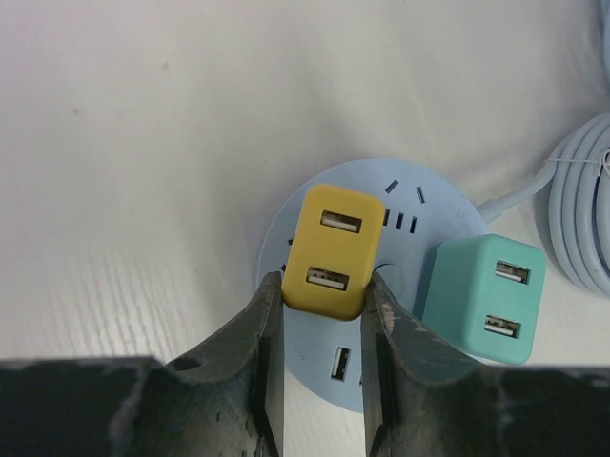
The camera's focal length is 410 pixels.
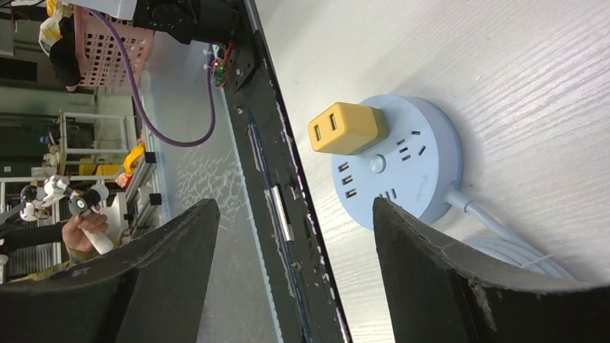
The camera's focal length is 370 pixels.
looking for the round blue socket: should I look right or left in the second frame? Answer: Right.
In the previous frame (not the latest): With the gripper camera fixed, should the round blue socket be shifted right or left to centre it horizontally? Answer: Left.
